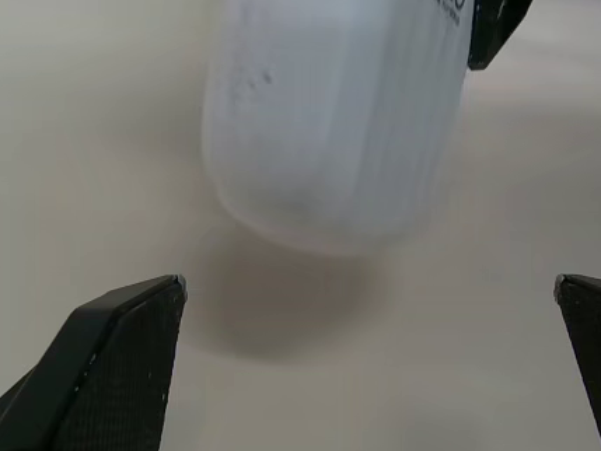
spatial distance the surface at (426, 7) to the surface at (381, 31) (centimetres) = 1.4
the surface at (355, 73) distance from lens (centimetres) = 9.5
nearer the camera, the surface at (88, 357) or the surface at (381, 31) = surface at (88, 357)
